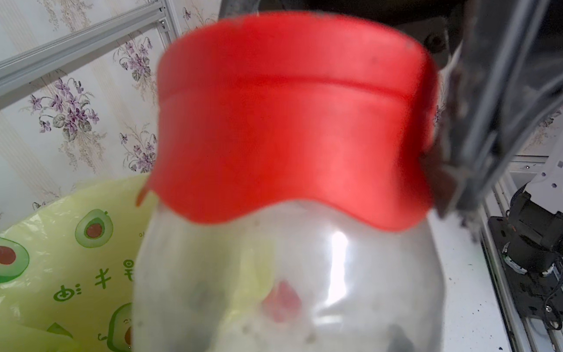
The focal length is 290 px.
Input: i need the depth for the point at [175, 17]
Output: 74.7 cm
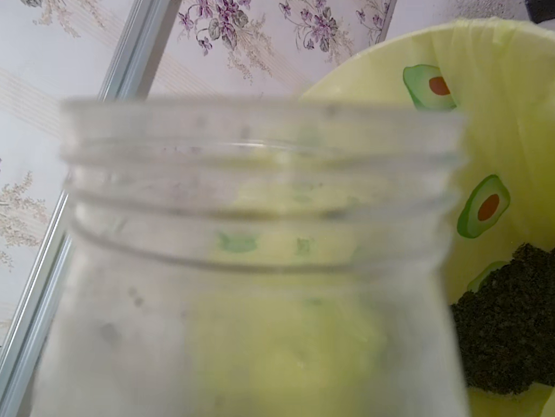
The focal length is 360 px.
Input: i need the depth for the point at [545, 336]
Output: 33.5 cm
